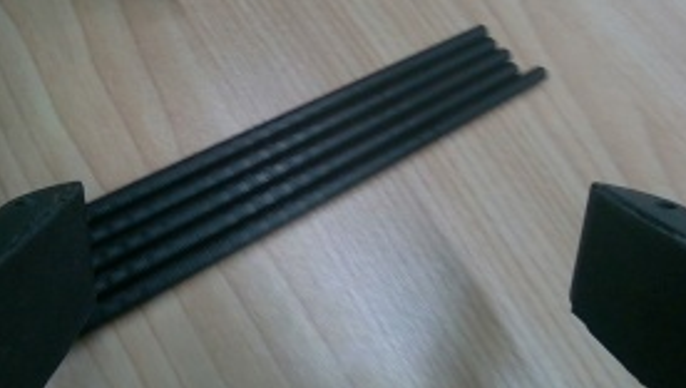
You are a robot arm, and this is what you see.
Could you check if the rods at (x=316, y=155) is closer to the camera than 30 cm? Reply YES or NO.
YES
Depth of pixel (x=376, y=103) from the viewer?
The camera is 13.8 cm from pixel (x=376, y=103).
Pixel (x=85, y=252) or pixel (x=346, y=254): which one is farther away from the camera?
Pixel (x=346, y=254) is deeper.
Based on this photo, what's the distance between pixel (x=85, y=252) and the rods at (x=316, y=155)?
roughly 6.3 cm
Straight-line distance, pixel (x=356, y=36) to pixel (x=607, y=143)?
~7.1 cm
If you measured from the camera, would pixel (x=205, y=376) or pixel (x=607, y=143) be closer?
Pixel (x=205, y=376).
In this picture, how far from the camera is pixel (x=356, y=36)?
About 14.9 cm.
